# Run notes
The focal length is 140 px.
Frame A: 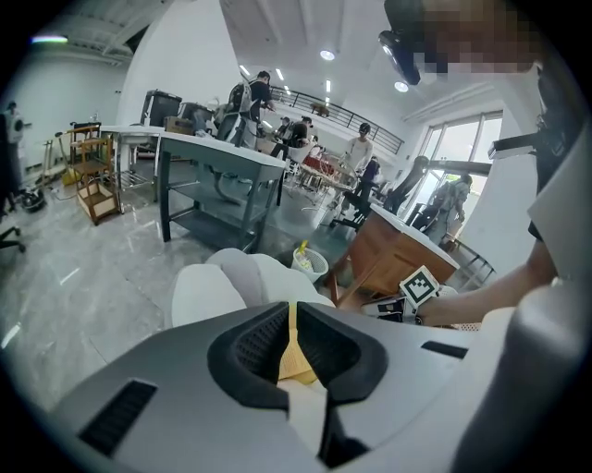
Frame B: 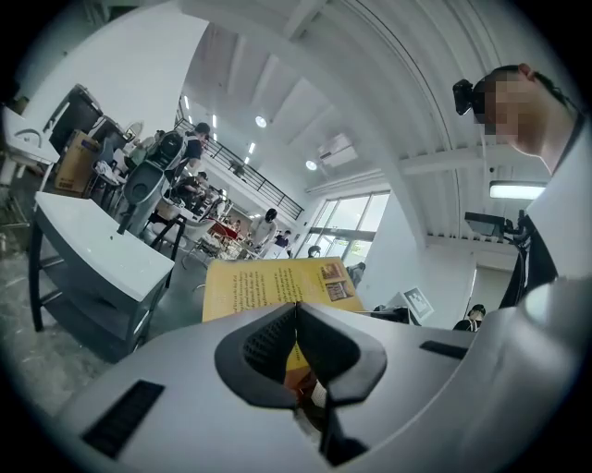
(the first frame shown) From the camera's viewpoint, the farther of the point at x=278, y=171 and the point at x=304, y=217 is the point at x=304, y=217.
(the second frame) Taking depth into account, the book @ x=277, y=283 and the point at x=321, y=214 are 6.622 m apart.
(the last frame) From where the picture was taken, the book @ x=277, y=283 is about 0.205 m away.
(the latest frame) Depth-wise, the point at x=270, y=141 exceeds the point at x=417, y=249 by 2.814 m.
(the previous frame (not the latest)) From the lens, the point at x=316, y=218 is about 1.709 m away.
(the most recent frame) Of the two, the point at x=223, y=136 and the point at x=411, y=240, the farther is the point at x=223, y=136.
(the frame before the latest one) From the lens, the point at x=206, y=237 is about 0.879 m away.
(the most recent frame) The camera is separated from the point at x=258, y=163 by 5.918 m.
